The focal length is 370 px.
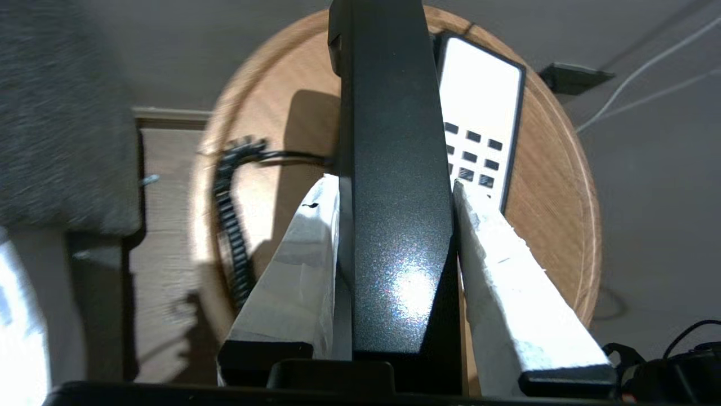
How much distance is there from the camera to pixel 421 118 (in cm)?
13.8

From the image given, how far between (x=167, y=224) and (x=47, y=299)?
1.454 ft

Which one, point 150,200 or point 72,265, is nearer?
point 72,265

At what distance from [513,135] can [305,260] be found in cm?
27.1

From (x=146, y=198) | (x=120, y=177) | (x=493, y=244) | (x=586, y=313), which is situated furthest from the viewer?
(x=146, y=198)

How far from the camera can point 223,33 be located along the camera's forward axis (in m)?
0.502

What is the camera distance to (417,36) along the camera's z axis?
155 mm

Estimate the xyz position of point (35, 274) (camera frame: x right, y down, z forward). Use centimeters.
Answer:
(-30.6, 6.3, 33.7)

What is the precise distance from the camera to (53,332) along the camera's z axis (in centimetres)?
36.6

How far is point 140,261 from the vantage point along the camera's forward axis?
76.4 cm

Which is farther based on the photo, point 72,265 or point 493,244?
point 72,265

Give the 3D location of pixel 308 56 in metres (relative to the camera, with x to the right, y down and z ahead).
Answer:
(-0.047, -0.130, 0.316)

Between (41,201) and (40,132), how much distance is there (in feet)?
0.186

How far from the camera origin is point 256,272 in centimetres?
26.8

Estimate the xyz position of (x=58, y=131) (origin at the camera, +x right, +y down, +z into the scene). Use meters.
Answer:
(-0.285, -0.071, 0.339)

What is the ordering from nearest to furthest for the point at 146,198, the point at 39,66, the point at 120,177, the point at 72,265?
the point at 39,66
the point at 72,265
the point at 120,177
the point at 146,198

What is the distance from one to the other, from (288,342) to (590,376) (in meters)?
0.060

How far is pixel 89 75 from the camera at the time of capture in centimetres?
42.8

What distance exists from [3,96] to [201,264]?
0.179m

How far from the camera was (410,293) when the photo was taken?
0.111 metres

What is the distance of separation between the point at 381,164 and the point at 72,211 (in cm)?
39.1

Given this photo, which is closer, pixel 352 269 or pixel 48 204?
pixel 352 269

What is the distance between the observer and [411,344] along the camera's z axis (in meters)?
0.105
